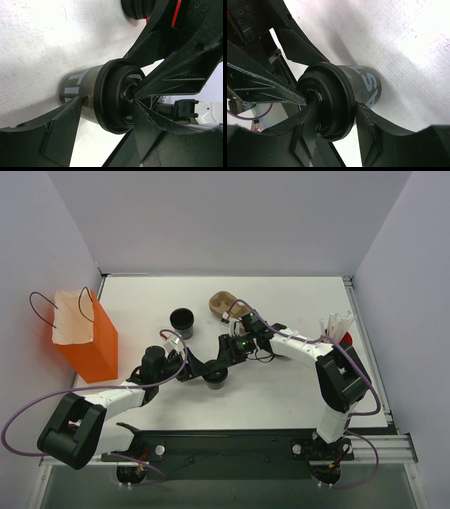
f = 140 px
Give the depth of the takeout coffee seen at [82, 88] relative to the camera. Somewhere near 0.15 m.
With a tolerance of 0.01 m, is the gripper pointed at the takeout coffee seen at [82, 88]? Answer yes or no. No
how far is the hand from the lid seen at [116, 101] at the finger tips The lid seen at [116, 101] is 0.02 m away.
